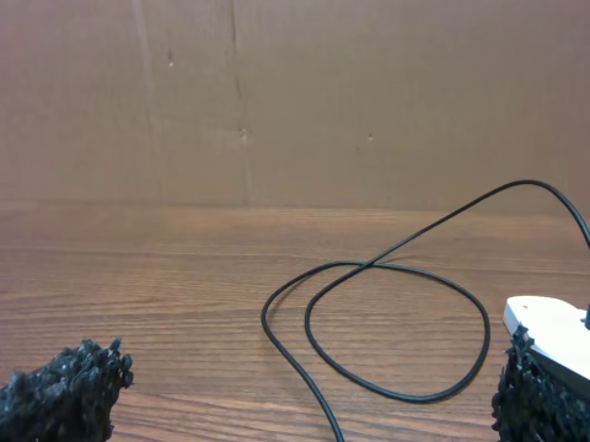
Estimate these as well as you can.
I'm trying to tell which is farther from the camera, the spot at 424,411 or the spot at 78,20.
the spot at 78,20
The spot at 306,155 is less than 0.8 m from camera, true?
yes
What is the Euclidean distance between the spot at 424,411 and the spot at 154,135?
0.547 m
Is the spot at 154,135 or the spot at 137,279 the nearer one?
the spot at 137,279
How far into the scene is the spot at 365,81, counting from the camera?
0.561 m
depth of the spot at 282,52
0.562 m
If I drew a straight line from the spot at 306,155 to the spot at 365,81, how long would it be?
0.138 m
If you stretched a string from the spot at 282,52 straight to the spot at 137,279, how long would it be?
0.360 m
